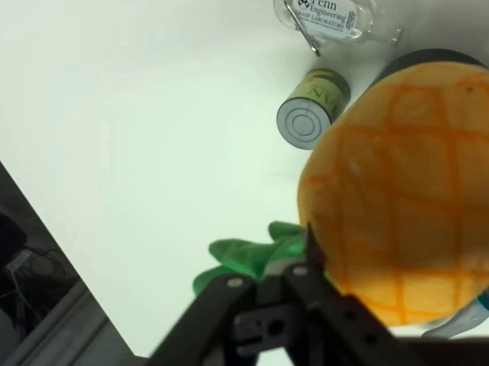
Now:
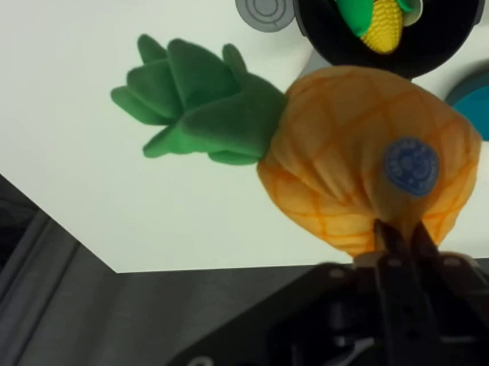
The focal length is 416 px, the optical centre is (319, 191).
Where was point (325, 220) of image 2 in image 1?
moved
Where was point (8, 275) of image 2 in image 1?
[43, 329]
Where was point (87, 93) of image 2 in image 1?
[146, 189]
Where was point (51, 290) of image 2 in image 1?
[75, 354]
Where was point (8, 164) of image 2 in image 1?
[65, 237]
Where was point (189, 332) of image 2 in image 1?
out of view
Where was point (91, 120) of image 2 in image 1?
[144, 212]
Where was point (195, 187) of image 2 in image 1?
hidden
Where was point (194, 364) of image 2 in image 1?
on the gripper
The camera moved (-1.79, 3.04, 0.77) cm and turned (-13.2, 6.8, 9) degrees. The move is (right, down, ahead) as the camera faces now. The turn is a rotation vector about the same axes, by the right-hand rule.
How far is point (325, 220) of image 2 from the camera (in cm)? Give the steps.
In image 1: it moved, so can't triangulate
Depth by eye: about 15.5 cm
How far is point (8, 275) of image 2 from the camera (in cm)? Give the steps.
In image 1: (43, 329)
Lens distortion: small
Without the rotation = (43, 329) rotated by (13.2, -6.8, -9) degrees = (5, 281)
Shift in y = 281 - 275 = 6 px, too small to triangulate
Depth by eye: about 174.7 cm
